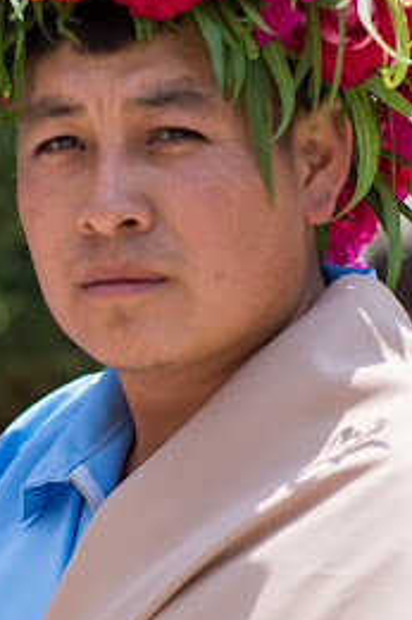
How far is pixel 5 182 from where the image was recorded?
1155 centimetres

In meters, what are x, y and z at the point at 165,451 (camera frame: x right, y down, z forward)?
(-0.04, 0.13, 3.69)

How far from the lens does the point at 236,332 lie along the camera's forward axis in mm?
3873

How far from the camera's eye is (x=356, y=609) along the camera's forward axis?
3.36m

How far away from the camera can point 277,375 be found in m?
3.67

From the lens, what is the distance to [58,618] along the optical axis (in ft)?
12.0

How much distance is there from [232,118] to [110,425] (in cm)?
55

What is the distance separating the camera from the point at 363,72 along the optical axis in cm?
390

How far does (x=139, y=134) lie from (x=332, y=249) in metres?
0.54

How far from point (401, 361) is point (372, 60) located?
33cm

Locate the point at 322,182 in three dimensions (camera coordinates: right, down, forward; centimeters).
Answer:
(12, -13, 406)

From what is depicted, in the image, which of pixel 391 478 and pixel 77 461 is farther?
pixel 77 461

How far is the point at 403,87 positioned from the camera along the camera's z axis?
412 cm

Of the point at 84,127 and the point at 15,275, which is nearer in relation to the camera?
the point at 84,127

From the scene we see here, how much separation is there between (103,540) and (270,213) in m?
0.40

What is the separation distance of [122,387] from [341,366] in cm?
64

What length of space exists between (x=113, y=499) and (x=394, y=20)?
0.54 metres

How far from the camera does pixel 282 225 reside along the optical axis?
3908 mm

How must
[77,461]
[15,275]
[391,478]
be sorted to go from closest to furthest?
[391,478] < [77,461] < [15,275]

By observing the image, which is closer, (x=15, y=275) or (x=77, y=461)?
(x=77, y=461)

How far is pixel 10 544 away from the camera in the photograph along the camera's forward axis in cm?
413

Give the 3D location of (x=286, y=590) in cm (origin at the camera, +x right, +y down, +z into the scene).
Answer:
(7, 24, 341)

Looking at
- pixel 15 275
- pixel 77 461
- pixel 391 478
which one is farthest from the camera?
pixel 15 275
